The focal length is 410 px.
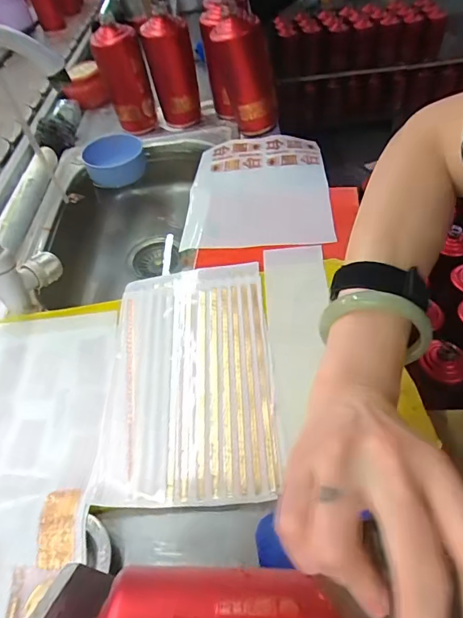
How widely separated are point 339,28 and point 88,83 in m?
1.52

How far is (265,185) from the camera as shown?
62.7 cm

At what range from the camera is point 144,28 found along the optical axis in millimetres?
735

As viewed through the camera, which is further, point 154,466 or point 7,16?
point 7,16

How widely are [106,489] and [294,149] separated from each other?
594 millimetres

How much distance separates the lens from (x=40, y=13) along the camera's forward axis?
52.61 inches

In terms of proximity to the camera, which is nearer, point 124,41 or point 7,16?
point 124,41

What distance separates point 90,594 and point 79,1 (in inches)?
67.74

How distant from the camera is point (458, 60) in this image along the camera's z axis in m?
1.96

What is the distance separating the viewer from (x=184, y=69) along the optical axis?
743mm

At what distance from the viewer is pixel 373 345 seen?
10.46 inches

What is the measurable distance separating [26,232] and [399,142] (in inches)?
21.59

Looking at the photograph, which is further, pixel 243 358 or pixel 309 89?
pixel 309 89

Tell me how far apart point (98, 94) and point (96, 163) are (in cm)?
31.8

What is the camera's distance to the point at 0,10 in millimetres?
1374

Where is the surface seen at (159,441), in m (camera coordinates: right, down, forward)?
(-0.069, 0.126, 0.390)

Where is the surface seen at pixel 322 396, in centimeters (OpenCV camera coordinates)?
(5.5, 5.3, 24.9)

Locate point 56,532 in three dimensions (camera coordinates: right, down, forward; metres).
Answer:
(-0.144, 0.184, 0.339)

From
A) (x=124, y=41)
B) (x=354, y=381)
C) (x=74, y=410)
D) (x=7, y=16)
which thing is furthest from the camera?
(x=7, y=16)

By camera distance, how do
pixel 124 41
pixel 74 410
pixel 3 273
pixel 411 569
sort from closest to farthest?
1. pixel 411 569
2. pixel 74 410
3. pixel 3 273
4. pixel 124 41

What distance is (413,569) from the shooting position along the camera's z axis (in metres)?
0.15

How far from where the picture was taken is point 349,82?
1839 millimetres

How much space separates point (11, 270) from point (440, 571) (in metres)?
0.49
